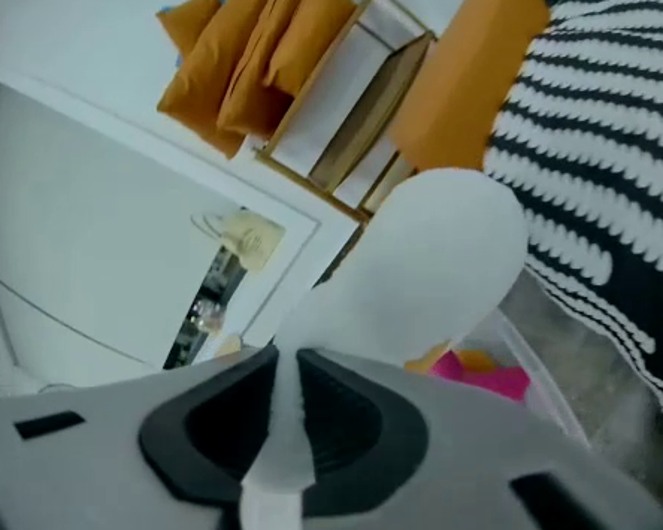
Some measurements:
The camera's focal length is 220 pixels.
From pixel x=333, y=44, how far is pixel x=173, y=312?
A: 69.1 cm
B: 157.5 cm
C: 237.7 cm
D: 104.3 cm
-> B
Which is the closer of the two, pixel x=120, y=232 or pixel x=203, y=306?
A: pixel x=120, y=232
B: pixel x=203, y=306
-> A
Is the camera more than 200 cm away from pixel x=173, y=312?
A: Yes
B: No
-> B
Report the point-to-point distance between pixel x=281, y=117 and pixel x=123, y=130.
A: 29.5 cm
B: 19.1 cm
C: 45.5 cm
D: 70.3 cm
-> D
